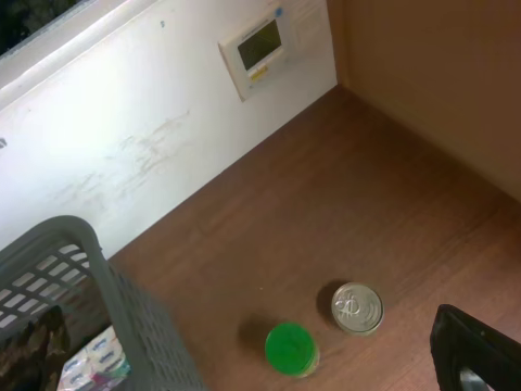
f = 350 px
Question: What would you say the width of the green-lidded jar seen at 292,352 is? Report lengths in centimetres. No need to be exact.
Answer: ~8 centimetres

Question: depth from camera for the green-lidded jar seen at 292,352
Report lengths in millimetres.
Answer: ~471 millimetres

